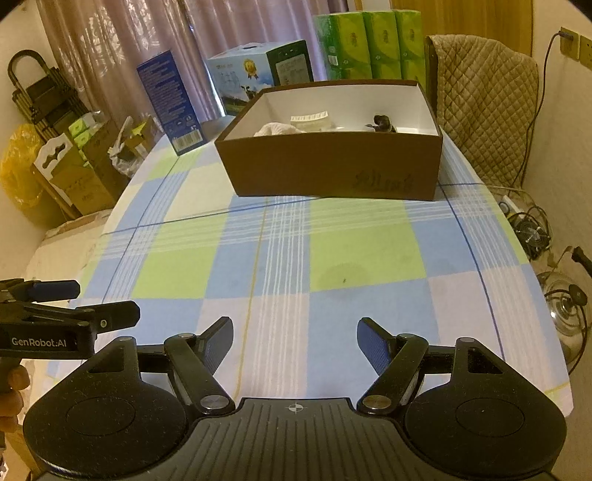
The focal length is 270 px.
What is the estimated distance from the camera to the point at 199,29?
1049mm

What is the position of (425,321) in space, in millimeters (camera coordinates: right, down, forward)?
(145, 74, 278)

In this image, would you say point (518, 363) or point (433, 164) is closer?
point (518, 363)

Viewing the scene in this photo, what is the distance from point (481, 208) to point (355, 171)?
0.211 m

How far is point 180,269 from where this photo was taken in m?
0.408

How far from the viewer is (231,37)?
113.1 cm

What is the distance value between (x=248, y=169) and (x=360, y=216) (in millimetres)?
193

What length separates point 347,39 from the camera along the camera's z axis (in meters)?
0.446

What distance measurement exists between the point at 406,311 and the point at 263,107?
19.88 inches

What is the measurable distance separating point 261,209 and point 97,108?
1855 mm

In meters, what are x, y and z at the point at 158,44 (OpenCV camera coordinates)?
(-0.788, -1.212, 1.097)

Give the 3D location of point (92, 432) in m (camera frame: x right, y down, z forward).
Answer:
(-0.043, 0.037, 0.037)

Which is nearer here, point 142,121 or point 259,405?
point 259,405

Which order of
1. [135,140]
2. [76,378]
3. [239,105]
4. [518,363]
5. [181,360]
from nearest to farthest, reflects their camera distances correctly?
[76,378], [181,360], [518,363], [239,105], [135,140]

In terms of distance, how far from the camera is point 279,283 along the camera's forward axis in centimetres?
35.5

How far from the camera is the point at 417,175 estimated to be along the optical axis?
0.359 meters

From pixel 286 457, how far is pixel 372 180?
39.4 centimetres

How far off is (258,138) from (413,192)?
24.5 centimetres

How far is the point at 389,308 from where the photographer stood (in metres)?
0.300

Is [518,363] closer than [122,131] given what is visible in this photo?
Yes

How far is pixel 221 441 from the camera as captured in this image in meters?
0.044

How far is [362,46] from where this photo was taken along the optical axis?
18.18 inches

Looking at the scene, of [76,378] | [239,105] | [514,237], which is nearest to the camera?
[76,378]
